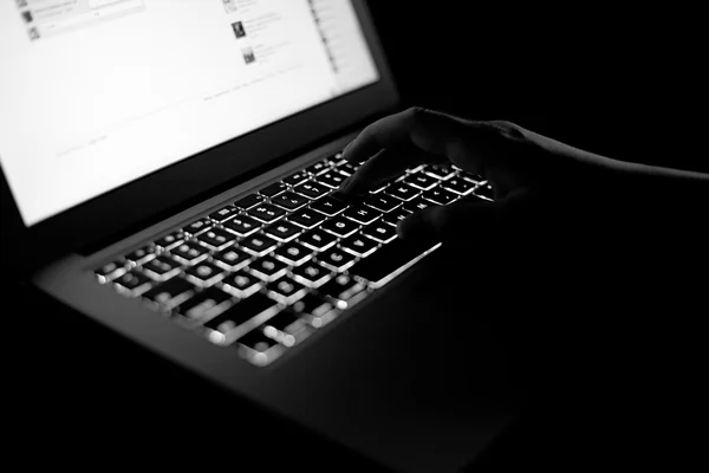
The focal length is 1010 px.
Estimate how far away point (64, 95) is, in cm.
60.5
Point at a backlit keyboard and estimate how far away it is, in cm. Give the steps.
Location: (284, 256)
Edge pixels: (117, 291), (489, 188)
Apparent size = √((489 − 117)² + (291 − 188)²) = 386 px
True size ≈ 22.5 cm
Distance = focal length × true size ÷ apparent size = 1010 × 22.5 ÷ 386 = 58.9 cm
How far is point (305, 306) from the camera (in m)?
0.55
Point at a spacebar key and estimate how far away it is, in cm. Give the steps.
Location: (391, 260)
Edge pixels: (351, 273), (437, 243)
Apparent size = √((437 − 351)² + (273 − 243)²) = 91 px
True size ≈ 5.4 cm
Distance = focal length × true size ÷ apparent size = 1010 × 5.4 ÷ 91 = 59.9 cm
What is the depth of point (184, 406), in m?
0.53
